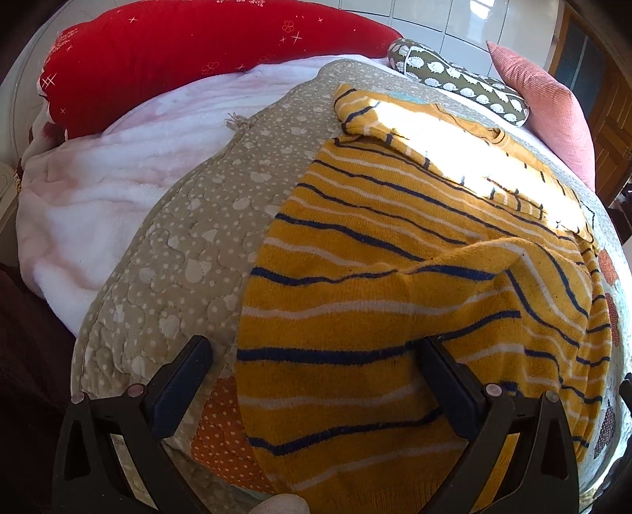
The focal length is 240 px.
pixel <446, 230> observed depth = 16.6 cm.
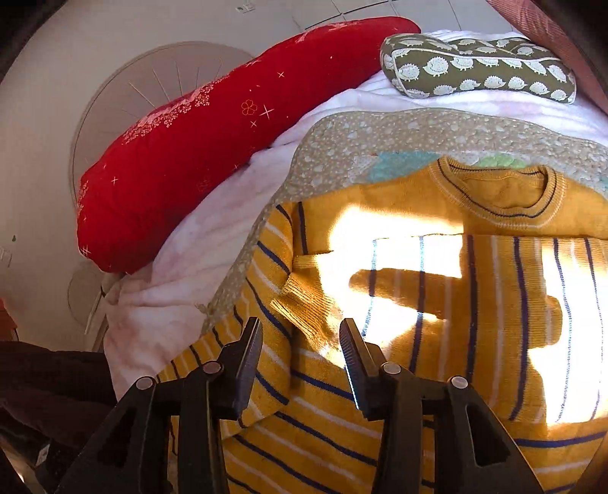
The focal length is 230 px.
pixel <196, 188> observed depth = 44.5 cm.
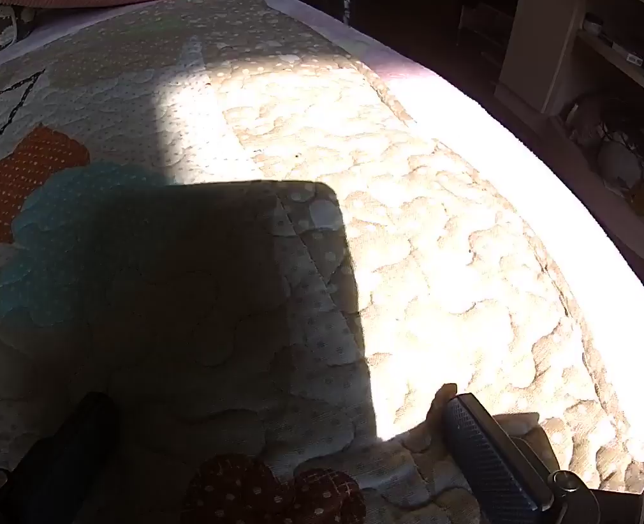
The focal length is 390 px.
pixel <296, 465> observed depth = 9.2 cm.
